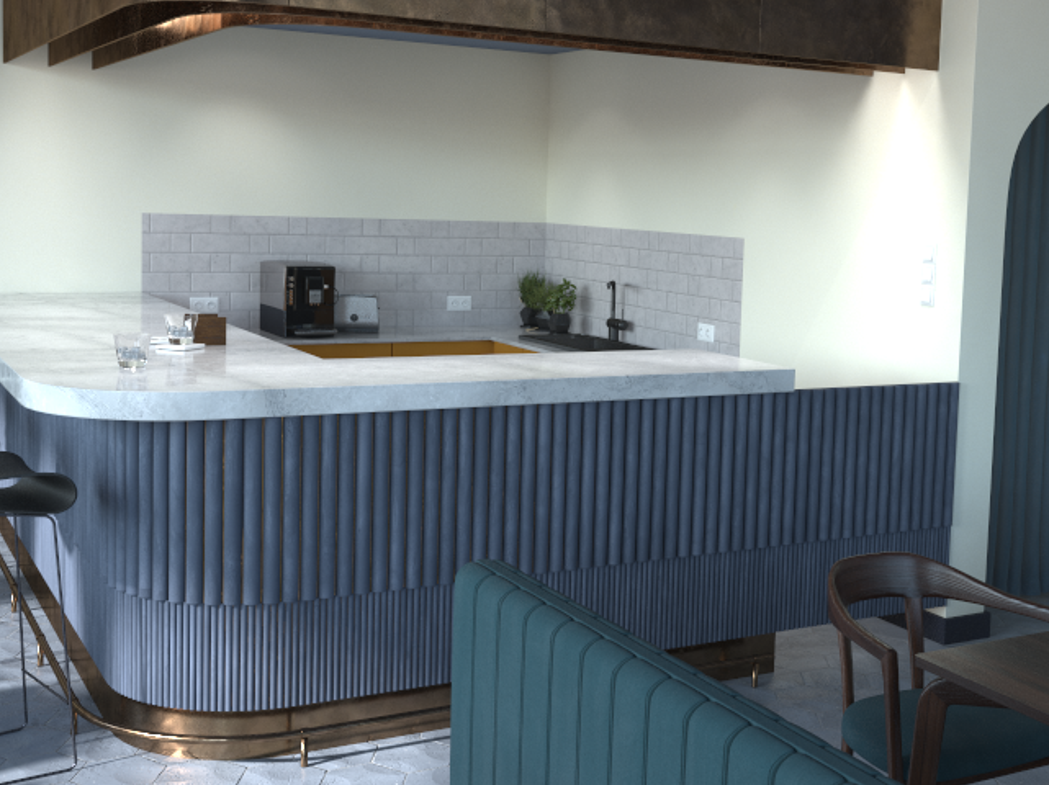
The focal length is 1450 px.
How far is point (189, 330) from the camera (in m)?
5.03
